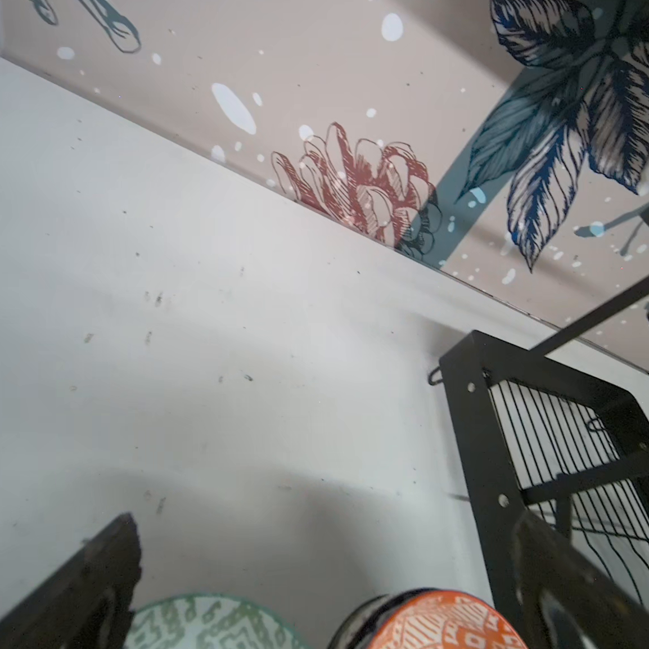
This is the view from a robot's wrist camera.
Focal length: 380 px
Measured along the approach axis, the fingertips are short of the teal-green bowl at <206, 631> by 0.6 in.
In the gripper's frame, the orange bowl at <440, 627> sits relative to its pointing line, up or down, at 4.2 in down.
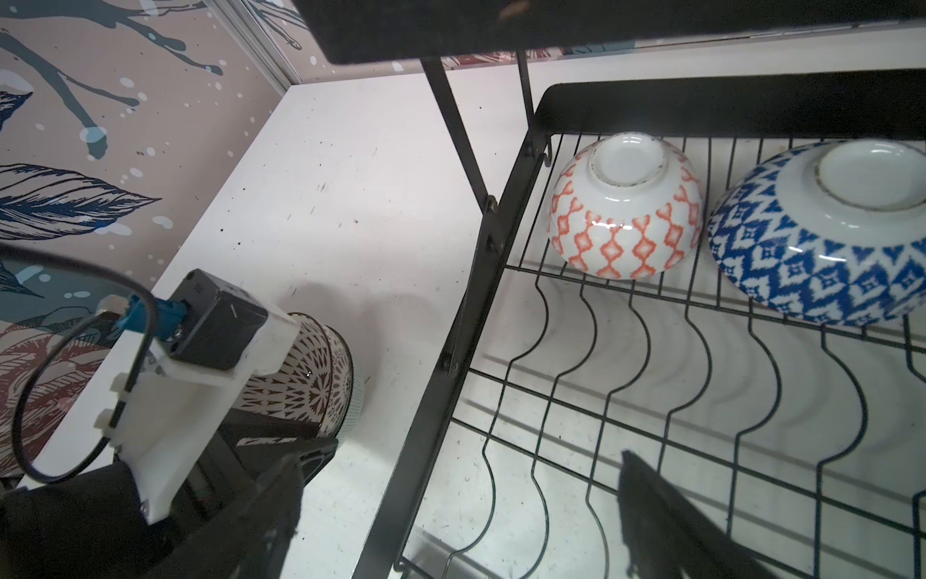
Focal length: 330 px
Measured along the approach axis, the fingertips are short of the blue-patterned bowl at <821, 230> by 4.4 in.
In the gripper's frame, the blue-patterned bowl at <821, 230> sits relative to its pointing line, up or down, at 1.3 in up.
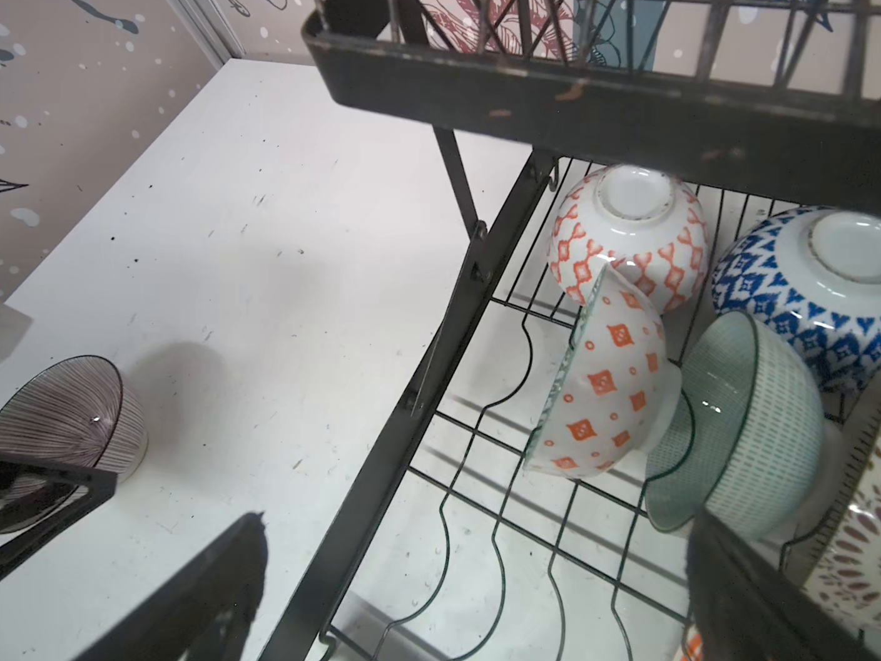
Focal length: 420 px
Measured along the approach axis, the fingertips are short of the blue bowl at <823, 286> by 5.6 in.
